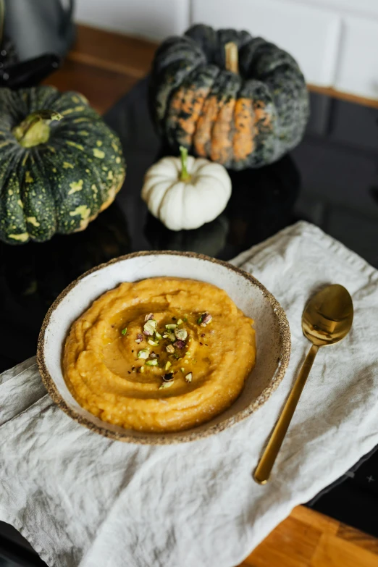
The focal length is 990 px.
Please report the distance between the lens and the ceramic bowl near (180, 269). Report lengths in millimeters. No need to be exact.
Its depth is about 819 millimetres.

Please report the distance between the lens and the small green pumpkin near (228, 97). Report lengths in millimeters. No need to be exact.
Its depth is about 909 millimetres.

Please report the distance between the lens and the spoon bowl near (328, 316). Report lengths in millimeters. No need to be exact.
Its depth is about 802 millimetres.

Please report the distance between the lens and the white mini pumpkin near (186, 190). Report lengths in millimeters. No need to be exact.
Its depth is about 886 millimetres.

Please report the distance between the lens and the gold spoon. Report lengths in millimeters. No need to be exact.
Its depth is about 791 millimetres.

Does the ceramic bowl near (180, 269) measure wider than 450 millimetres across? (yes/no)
no

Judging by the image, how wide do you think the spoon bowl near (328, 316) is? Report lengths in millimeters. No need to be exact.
40 millimetres

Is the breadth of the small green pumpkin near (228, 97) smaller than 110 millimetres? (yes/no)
no

